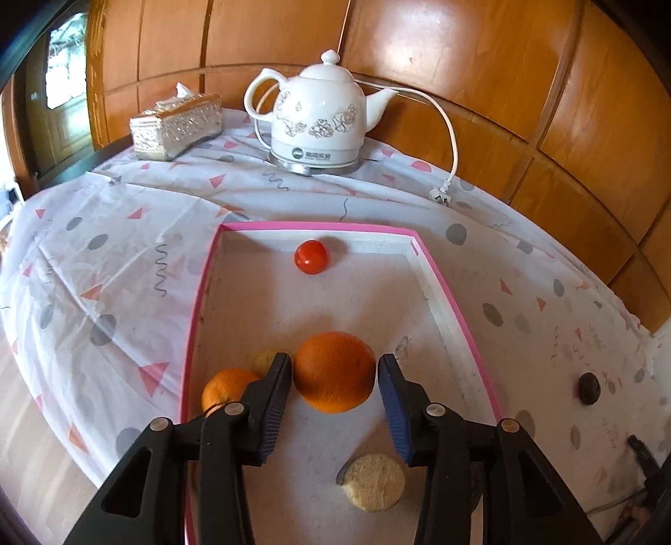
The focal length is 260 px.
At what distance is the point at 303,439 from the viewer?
134 millimetres

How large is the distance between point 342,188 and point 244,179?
132 mm

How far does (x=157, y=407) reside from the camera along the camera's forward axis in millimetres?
125

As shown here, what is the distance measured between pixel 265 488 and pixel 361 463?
0.057m

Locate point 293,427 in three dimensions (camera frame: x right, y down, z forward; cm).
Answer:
(-2.4, 8.1, 13.7)

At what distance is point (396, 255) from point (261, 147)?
0.332 meters

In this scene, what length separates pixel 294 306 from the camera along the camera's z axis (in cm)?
19.4

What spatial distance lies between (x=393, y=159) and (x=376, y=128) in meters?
0.075

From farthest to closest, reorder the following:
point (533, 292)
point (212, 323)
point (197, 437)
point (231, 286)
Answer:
point (533, 292) → point (231, 286) → point (212, 323) → point (197, 437)

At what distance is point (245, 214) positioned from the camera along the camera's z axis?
0.261m

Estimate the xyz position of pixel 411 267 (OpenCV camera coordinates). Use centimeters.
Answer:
(7.7, -2.4, 24.6)

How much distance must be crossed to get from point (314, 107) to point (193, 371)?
0.335 meters

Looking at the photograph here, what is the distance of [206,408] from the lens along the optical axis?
0.109 m

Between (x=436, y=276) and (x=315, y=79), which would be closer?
(x=436, y=276)

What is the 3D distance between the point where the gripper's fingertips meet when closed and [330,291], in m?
0.086

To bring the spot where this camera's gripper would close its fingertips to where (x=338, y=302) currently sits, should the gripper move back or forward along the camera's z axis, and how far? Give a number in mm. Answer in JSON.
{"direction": "forward", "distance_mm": 74}

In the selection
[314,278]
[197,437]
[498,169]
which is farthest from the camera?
[498,169]

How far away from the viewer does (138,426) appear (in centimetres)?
11.3

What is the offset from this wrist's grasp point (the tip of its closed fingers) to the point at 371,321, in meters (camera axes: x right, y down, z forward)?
(0.030, -0.012, 0.067)

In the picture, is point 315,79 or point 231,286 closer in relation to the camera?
point 231,286

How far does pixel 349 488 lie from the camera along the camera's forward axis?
0.102 m

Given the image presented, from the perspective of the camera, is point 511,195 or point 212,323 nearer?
point 212,323

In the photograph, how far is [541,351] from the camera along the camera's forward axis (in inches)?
8.49

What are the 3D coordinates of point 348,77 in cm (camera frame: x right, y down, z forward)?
(2.1, -30.9, 27.7)

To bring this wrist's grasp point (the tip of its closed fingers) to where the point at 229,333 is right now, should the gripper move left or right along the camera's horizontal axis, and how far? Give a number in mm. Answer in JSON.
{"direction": "left", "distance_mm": 73}

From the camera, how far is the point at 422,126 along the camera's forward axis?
375mm

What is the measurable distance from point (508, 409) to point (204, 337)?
0.244 metres
